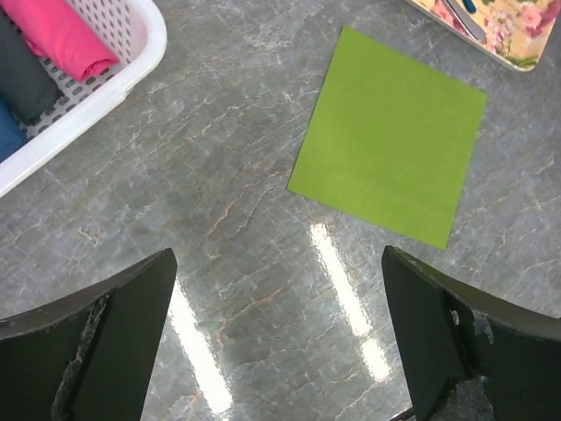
Query: Pick the farther one: the spot at (78, 171) or the spot at (394, 125). Format: JSON
Result: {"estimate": "spot at (394, 125)"}
Query: Which is further off, the spot at (0, 237) or the spot at (66, 120)? Format: JSON
Result: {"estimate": "spot at (0, 237)"}
Query: Find the distance between the spot at (242, 19) and the camera. Use cm. Format: JSON
Result: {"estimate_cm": 39.2}
Query: How far away does the spot at (401, 99) sit from the point where this was shot (cm)? Format: JSON
Result: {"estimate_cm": 42.2}
Query: How far off is the spot at (521, 55) from whoever took this picture (cm)? Format: JSON
Result: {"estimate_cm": 45.7}
Query: Measure the straight-line distance from the spot at (66, 120) to the spot at (242, 19). Use cm. Format: JSON
Result: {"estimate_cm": 22.8}
